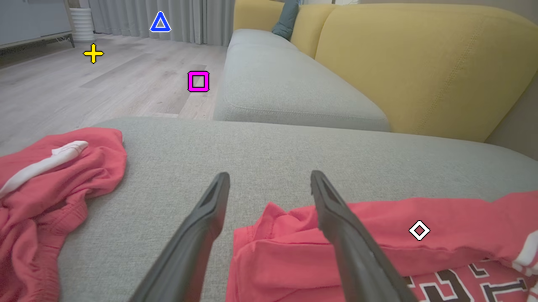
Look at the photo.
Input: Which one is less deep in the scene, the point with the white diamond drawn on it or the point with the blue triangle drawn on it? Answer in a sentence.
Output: Of the point with the white diamond drawn on it and the point with the blue triangle drawn on it, the shallower in depth is the point with the white diamond drawn on it.
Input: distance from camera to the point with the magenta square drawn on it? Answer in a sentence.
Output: In this image, the depth of the point with the magenta square drawn on it is roughly 171.5 cm.
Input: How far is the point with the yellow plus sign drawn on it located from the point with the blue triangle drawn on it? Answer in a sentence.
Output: The point with the yellow plus sign drawn on it and the point with the blue triangle drawn on it sit about 141.8 cm from each other.
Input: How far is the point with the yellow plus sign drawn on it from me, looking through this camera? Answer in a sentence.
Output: The estimated depth of the point with the yellow plus sign drawn on it from the camera is 202.6 cm.
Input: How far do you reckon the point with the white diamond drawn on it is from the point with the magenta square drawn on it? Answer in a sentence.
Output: The straight-line distance between the point with the white diamond drawn on it and the point with the magenta square drawn on it is 183.7 cm.
